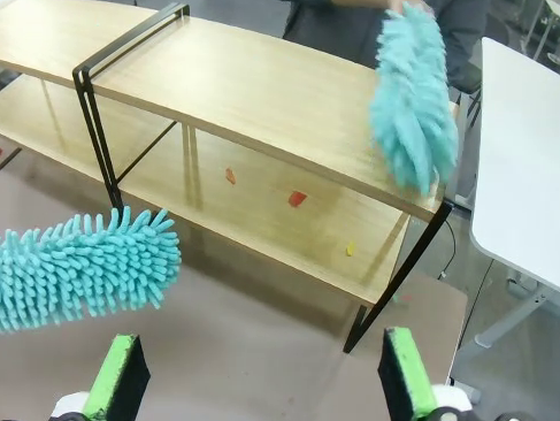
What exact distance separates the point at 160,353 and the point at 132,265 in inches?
9.47

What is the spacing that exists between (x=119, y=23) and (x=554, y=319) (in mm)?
1945

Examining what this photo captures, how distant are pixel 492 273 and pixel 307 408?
1417 mm

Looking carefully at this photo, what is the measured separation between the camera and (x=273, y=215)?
565 millimetres

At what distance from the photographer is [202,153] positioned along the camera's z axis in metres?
0.626

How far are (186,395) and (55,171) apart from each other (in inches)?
21.18

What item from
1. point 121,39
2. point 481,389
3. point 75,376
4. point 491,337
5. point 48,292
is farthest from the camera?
point 481,389

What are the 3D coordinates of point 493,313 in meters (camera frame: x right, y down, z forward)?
(0.888, 0.407, 1.525)

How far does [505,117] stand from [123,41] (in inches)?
42.85

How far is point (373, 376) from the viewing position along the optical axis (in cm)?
59.7

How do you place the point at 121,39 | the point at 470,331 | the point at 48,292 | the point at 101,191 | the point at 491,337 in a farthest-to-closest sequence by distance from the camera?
the point at 470,331 > the point at 491,337 > the point at 101,191 > the point at 121,39 > the point at 48,292

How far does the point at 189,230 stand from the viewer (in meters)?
0.727

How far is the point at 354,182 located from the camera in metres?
0.377

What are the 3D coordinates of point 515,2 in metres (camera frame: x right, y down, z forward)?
(2.898, -2.545, 4.063)

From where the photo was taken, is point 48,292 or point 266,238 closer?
point 48,292

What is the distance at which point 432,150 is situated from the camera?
0.368 meters

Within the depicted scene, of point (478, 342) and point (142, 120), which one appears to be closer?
point (142, 120)

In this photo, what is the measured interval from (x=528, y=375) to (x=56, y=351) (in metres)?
1.645

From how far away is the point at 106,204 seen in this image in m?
0.744

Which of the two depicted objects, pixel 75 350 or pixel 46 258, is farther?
pixel 75 350

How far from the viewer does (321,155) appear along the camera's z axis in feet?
1.263

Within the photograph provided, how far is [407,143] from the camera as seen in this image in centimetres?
34.9

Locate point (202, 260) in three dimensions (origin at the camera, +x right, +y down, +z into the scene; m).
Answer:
(-0.130, 0.084, 0.692)
